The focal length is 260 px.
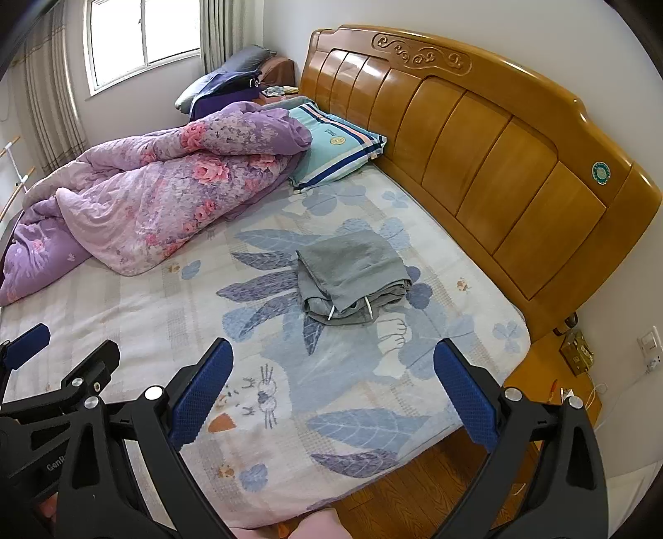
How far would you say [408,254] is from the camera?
714 mm

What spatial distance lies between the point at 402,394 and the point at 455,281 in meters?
0.356

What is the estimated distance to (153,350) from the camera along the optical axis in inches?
20.13

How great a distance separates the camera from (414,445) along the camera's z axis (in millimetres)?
429

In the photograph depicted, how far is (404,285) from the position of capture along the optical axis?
1.951ft

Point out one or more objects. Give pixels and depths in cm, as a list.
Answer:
- purple floral quilt (165, 191): 65.5 cm
- striped pillow (336, 149): 88.7 cm
- headboard (476, 137): 55.8 cm
- bed (137, 307): 57.3 cm

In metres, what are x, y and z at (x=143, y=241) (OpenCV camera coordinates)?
(-0.548, -0.099, 0.620)

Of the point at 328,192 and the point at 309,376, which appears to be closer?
the point at 309,376

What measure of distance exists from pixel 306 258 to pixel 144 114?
296.2 cm

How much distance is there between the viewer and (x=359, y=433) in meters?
0.448

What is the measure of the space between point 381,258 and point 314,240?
215 millimetres

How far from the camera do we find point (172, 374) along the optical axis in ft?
1.595

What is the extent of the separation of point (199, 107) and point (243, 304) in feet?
5.772

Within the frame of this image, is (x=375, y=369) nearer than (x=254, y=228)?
Yes

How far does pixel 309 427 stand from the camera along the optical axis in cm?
45.4

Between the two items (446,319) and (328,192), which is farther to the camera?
(328,192)

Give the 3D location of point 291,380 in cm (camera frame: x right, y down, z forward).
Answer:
(-7.5, 22.8, 51.0)

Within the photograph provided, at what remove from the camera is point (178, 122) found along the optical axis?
2.184m
